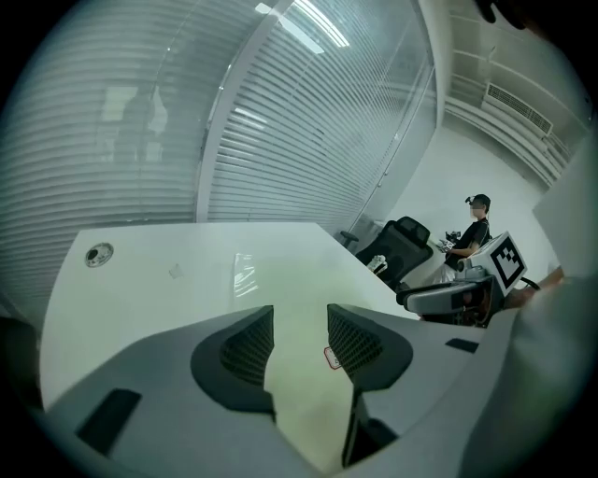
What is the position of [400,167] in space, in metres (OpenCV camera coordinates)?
(0.925, -0.649, 1.067)

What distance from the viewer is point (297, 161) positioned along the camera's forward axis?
0.47 metres

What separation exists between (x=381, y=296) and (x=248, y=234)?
44.4 cm

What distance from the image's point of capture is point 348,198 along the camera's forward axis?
84.8 centimetres

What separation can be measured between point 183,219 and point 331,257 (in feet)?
1.53

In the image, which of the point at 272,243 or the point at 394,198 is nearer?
the point at 272,243

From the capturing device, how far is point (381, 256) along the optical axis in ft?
3.54

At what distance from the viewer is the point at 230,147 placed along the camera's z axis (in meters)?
0.31

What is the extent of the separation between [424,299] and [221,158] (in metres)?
0.48

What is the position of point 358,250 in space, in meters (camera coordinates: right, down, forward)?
(0.705, 0.165, 1.643)

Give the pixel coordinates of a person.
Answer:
[471,229]

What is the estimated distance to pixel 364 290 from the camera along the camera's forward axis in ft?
1.23

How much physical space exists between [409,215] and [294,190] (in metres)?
1.84

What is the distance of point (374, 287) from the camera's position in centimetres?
41.4

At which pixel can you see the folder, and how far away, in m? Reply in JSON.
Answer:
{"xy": [245, 275], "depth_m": 0.261}

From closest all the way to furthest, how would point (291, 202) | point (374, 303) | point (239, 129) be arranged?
1. point (239, 129)
2. point (374, 303)
3. point (291, 202)

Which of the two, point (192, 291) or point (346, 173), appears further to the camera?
point (346, 173)

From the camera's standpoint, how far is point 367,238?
1.57 meters

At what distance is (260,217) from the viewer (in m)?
0.53
